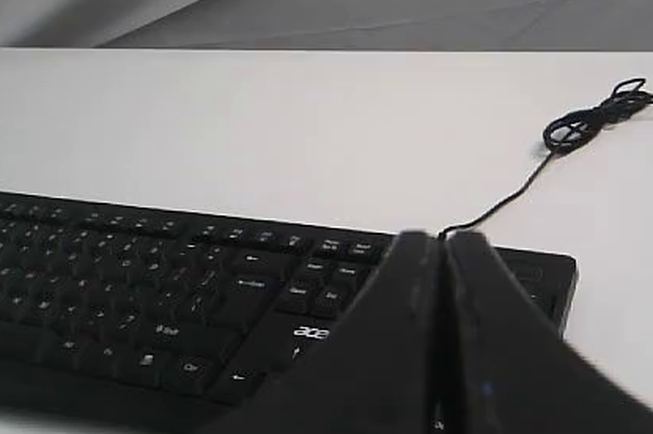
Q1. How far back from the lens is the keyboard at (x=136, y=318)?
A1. About 39.6 cm.

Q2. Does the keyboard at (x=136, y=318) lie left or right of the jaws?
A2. Left.

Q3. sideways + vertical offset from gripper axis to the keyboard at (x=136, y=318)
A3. 14.8 cm to the left / 16.4 cm down.

